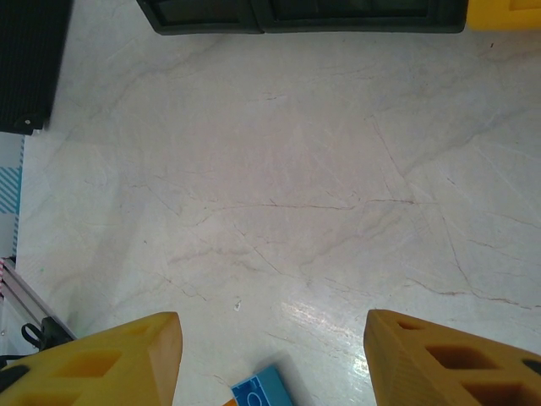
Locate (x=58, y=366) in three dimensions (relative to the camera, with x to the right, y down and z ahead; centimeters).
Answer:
(-4.0, 3.1, 6.3)

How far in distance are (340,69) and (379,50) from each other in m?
0.026

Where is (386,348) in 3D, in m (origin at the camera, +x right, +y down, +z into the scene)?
(0.028, 0.034, 0.077)

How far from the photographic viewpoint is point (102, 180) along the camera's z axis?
0.403 metres

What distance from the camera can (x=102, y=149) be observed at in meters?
0.402

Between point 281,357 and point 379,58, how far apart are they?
0.217 m

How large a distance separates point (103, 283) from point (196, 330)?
16.9 cm

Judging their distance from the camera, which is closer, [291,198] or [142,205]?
[291,198]

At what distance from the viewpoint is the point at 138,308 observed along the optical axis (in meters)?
0.361

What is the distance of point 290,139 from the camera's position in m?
0.241

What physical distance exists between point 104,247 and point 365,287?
0.324 metres

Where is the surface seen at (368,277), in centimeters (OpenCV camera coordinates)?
(6.4, 4.6, 20.8)

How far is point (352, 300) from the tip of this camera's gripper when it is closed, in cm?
13.6

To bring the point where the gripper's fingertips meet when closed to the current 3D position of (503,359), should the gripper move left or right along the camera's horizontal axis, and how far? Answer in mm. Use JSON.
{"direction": "right", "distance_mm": 44}

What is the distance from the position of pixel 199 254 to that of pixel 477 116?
0.233 meters

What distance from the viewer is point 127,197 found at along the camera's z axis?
0.371 meters

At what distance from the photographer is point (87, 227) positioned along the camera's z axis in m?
0.428

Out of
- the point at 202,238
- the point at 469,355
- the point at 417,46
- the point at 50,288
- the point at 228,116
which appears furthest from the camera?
the point at 50,288

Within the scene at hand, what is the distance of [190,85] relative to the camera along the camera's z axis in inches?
12.03

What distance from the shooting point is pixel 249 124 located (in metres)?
0.263

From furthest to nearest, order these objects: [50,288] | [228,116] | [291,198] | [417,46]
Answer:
[50,288]
[228,116]
[291,198]
[417,46]

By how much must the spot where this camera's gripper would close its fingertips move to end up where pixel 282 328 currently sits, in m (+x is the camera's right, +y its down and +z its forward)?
(0.011, 0.058, 0.154)

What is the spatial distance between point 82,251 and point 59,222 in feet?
0.263

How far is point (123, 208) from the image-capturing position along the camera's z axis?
14.77 inches

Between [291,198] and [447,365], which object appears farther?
[291,198]

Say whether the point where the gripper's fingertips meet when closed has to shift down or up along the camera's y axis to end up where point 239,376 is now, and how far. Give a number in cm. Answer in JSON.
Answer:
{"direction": "down", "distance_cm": 10.8}

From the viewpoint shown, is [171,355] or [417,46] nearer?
[171,355]
